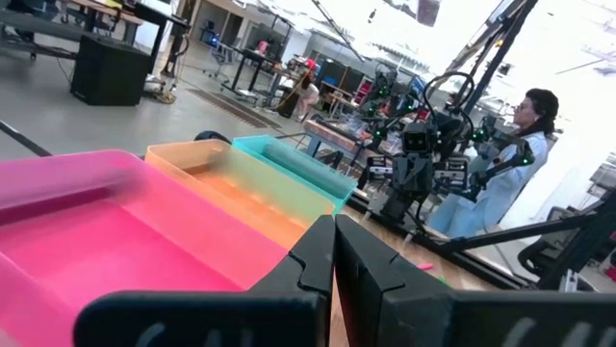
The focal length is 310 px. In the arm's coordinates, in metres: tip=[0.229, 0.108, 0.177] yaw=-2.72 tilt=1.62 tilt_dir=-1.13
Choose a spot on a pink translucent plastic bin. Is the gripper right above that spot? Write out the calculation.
Pink translucent plastic bin: at (110, 230)
Going straight down, the gripper lands: below the image
Offset right in the image ≈ -0.170 m
Offset up in the image ≈ 0.210 m
Image right, in the arm's axes = (cos(yaw), sin(yaw)) = (cos(-2.72), sin(-2.72)) = (-0.912, -0.409)
Image up, in the arm's axes = (-sin(yaw), cos(yaw)) = (0.409, -0.912)
Move = offset right × image right + offset up × image up = -0.170 × (-0.912, -0.409) + 0.210 × (0.409, -0.912) = (0.241, -0.122) m
Goal = tip + move = (0.229, 0.108) + (0.241, -0.122) = (0.470, -0.014) m
Distance to move = √(0.241² + (-0.122)²) = 0.270 m
Lined up (within 0.02 m)? 0.270 ≥ 0.02, so no
